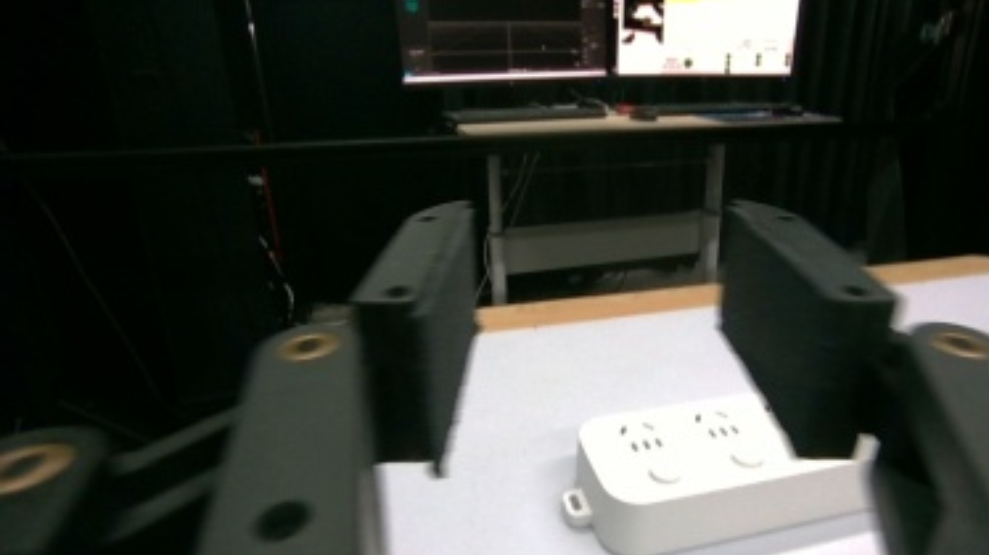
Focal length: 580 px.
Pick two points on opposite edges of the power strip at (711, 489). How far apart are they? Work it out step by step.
Actual span ≈ 7.3 cm
Edge pixels: (695, 404), (722, 541)
Span in the image = √((722 − 695)² + (541 − 404)²) = 140 px
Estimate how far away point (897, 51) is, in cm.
251.5
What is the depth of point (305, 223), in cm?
203.8
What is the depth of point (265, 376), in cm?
6.8
